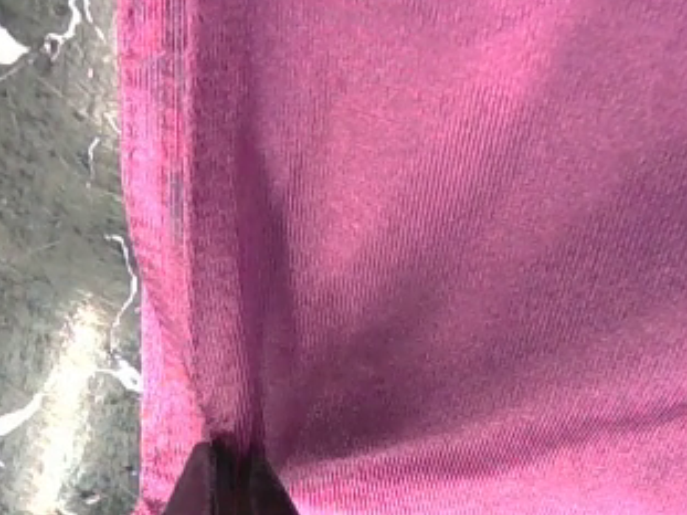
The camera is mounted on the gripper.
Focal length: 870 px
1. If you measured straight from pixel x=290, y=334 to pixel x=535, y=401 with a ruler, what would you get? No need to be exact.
Roughly 4cm.
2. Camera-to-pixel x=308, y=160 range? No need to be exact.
Roughly 12cm.
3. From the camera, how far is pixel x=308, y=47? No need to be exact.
Roughly 11cm.
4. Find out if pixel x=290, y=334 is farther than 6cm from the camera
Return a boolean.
True
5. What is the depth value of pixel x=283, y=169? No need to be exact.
Roughly 12cm.
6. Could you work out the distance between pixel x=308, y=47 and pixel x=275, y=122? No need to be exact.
Roughly 1cm.
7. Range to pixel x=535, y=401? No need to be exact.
Roughly 13cm.
